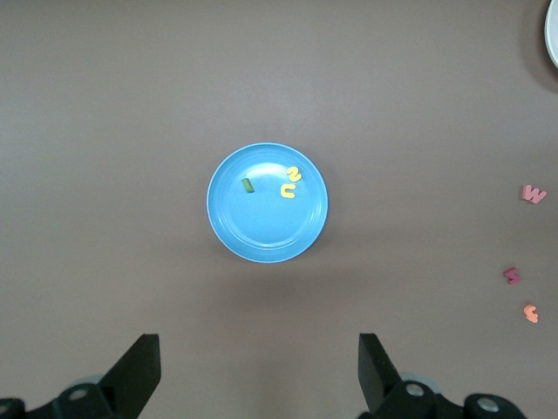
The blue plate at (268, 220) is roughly 196 millimetres across.
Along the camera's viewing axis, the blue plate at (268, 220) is 571 millimetres out.
